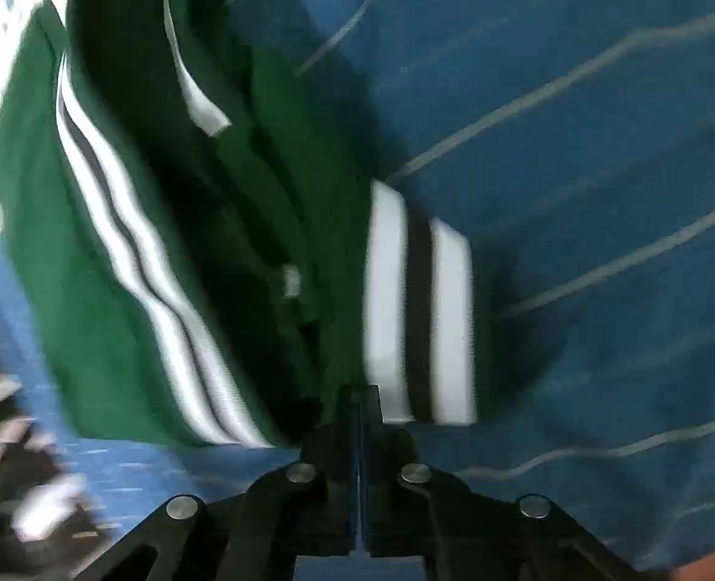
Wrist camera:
Q: Determine whether the green garment near [237, 225] is positioned farther from the camera than the sheet near [639, 127]. True or false?
A: true
Q: What's the z-distance of the spot at [523, 324] from the camera in cm? Roughly is fine. Answer in a sentence.
A: The z-distance from the camera to the spot at [523, 324] is 12 cm.
Q: Is the separation between the spot at [639, 289] and the camera under 15 cm? True or false?
A: true
Q: Looking at this photo, what's the depth of the spot at [171, 123] in cm? Roughly is fine. Answer in a sentence.
A: The distance from the camera to the spot at [171, 123] is 11 cm.
Q: Distance of the spot at [635, 434] relative to the sheet near [639, 127] in cm? Roughly is fine. Answer in a sentence.
A: The distance of the sheet near [639, 127] from the spot at [635, 434] is about 10 cm.
Q: Between the spot at [164, 273] and the green garment near [237, 225], what's the distance in cm? Roughly is fine. Answer in a sentence.
A: Going straight from the spot at [164, 273] to the green garment near [237, 225] covers 3 cm.
Q: Quick check: how far is the spot at [171, 123] from the spot at [508, 471] in cm? Roughly is fine. Answer in a sentence.
A: The Euclidean distance from the spot at [171, 123] to the spot at [508, 471] measures 18 cm.
